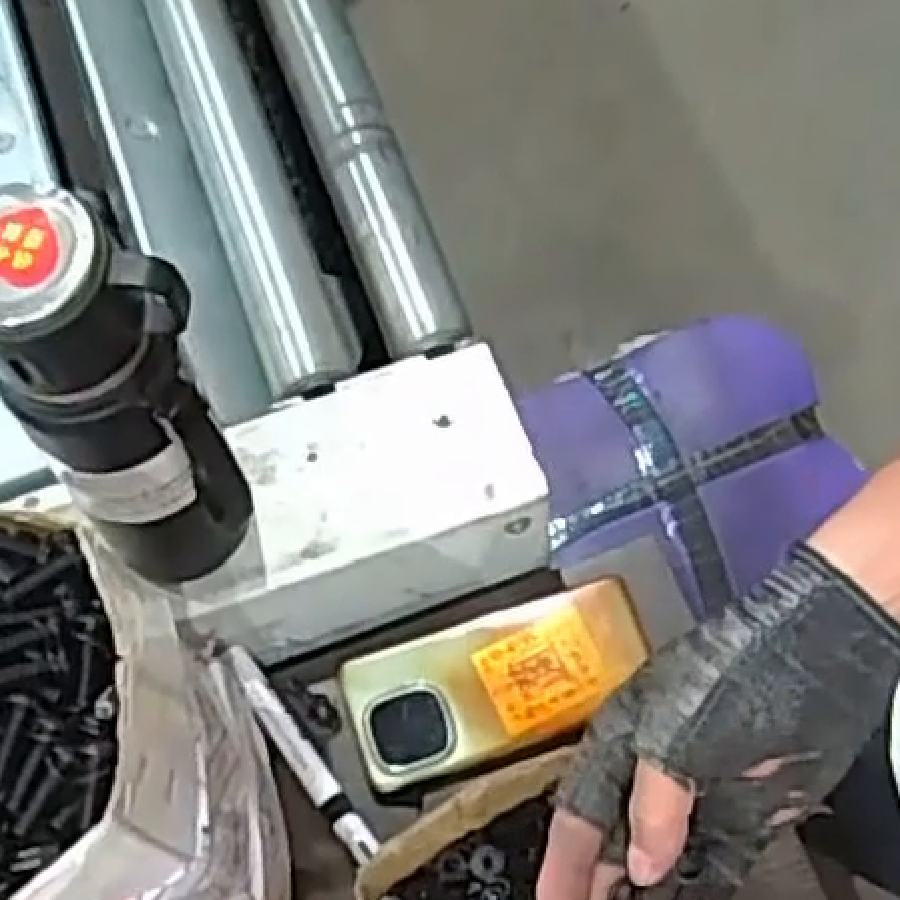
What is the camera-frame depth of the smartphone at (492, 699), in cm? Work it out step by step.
Opposite edges: (354, 734), (645, 637)
Real size across the view ≈ 16.5 cm
Size in pixels = √((645 − 354)² + (734 − 637)²) = 307 px
Focal length ≈ 1330 px
Depth = focal length × real size ÷ size in pixels = 1330 × 16.5 ÷ 307 = 71.5 cm
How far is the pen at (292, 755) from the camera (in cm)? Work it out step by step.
Opposite edges: (228, 647), (370, 858)
Real size across the view ≈ 13.4 cm
Size in pixels = √((370 − 228)² + (858 − 647)²) = 254 px
Depth = focal length × real size ÷ size in pixels = 1330 × 13.4 ÷ 254 = 70.2 cm
